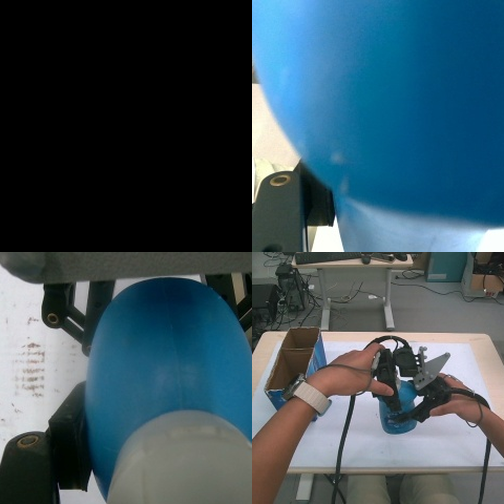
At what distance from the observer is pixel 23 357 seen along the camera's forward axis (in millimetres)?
325

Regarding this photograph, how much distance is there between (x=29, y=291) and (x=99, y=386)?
0.953ft

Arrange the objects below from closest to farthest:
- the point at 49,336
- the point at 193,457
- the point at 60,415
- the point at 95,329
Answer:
the point at 193,457
the point at 60,415
the point at 95,329
the point at 49,336

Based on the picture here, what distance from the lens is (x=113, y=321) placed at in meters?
0.080

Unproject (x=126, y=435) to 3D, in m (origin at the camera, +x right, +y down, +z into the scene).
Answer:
(0.000, 0.017, 0.069)

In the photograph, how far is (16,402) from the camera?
0.331 m

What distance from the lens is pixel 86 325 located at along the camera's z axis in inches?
4.33

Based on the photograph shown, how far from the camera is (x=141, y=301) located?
79 millimetres

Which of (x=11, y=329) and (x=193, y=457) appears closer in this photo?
(x=193, y=457)

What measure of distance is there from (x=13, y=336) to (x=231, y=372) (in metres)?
0.316

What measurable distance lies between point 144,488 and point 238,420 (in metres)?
0.036

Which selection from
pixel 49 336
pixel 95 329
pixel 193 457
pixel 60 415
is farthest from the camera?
pixel 49 336

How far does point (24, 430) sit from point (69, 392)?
0.083m

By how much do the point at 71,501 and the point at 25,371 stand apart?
192mm

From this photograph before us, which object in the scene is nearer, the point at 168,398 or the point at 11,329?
the point at 168,398

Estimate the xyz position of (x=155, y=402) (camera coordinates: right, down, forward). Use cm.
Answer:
(0.8, 0.7, 6.6)

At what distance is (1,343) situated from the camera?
326 mm

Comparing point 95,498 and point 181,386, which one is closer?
point 181,386

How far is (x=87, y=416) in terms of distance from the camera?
0.080 m

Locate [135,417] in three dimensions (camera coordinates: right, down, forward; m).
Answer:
(0.003, 0.011, 0.067)

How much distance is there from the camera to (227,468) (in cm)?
5.0

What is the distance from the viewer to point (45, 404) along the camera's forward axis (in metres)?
0.328

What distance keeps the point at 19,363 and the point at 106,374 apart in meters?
0.286
